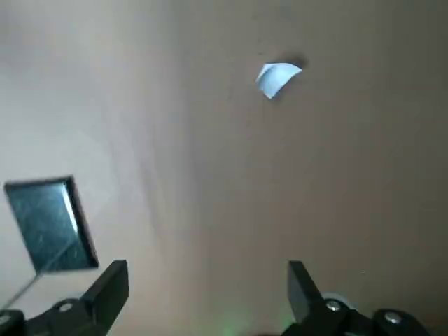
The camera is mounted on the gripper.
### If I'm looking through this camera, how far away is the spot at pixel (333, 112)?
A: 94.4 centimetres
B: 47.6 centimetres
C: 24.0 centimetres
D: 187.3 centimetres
B

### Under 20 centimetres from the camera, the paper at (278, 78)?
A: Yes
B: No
B

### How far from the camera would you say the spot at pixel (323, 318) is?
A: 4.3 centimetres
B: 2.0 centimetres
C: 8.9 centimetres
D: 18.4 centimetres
C

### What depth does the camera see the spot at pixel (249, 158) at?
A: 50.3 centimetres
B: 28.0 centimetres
A

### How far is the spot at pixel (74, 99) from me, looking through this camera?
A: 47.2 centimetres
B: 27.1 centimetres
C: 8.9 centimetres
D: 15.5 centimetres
A

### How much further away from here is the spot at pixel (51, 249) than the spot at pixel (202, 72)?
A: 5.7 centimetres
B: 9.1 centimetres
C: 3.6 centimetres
B

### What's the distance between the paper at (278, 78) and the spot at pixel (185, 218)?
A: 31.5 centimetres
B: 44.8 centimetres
A

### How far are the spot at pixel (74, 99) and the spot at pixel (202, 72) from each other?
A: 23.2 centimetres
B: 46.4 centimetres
A

